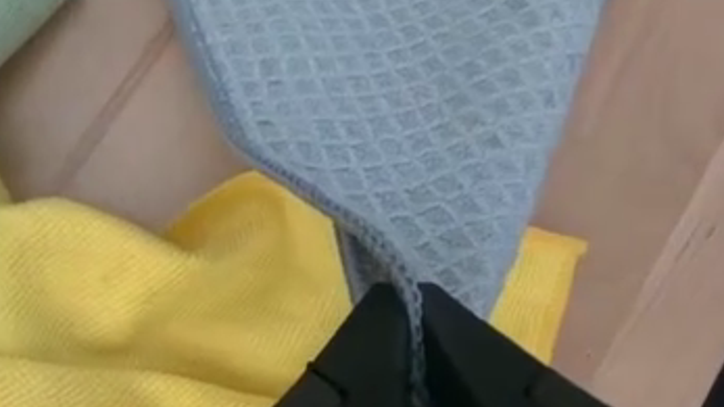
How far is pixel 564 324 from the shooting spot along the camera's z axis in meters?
0.232

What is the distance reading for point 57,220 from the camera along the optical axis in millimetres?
174

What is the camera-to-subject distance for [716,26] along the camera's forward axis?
250 millimetres

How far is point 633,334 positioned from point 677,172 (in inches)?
2.38

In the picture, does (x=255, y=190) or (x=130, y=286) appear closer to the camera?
(x=130, y=286)

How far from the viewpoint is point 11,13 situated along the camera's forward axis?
0.589ft

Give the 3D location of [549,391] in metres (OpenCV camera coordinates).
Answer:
(0.019, 0.019, 0.069)

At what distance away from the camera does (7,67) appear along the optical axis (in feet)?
0.641

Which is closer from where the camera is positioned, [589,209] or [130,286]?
[130,286]

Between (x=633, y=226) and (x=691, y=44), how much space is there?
0.071 metres

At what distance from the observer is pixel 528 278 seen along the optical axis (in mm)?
219

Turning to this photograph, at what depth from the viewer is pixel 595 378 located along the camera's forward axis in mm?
235

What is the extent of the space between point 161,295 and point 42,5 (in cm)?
8.9

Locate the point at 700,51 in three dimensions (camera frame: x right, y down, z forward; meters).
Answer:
(0.124, -0.056, 0.249)

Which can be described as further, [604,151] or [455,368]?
[604,151]

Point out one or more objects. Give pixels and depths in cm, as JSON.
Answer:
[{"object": "yellow towel", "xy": [92, 343], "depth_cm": 17.8}]

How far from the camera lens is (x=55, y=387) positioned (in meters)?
0.172
